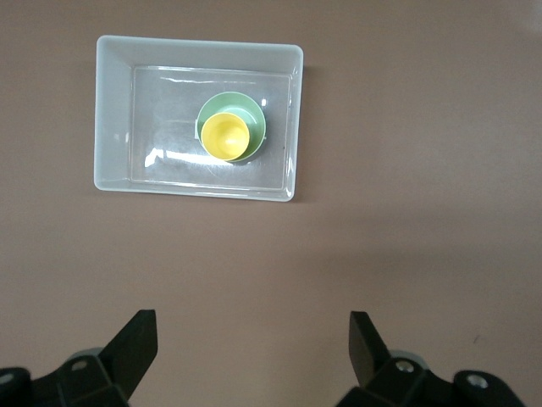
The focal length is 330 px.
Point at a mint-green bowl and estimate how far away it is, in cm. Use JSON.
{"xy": [238, 103], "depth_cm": 59.3}
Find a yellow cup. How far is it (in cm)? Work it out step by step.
Location: (224, 131)
Opposite edges: (203, 125), (246, 146)
Span in the image = √((246 - 203)² + (146 - 125)²) = 48 px
Actual span ≈ 7.6 cm
Depth = focal length × actual span / span in the image = 330 × 7.6 / 48 = 52.2 cm
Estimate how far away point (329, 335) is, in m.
0.638
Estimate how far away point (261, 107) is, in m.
0.606
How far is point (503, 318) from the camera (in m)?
0.632
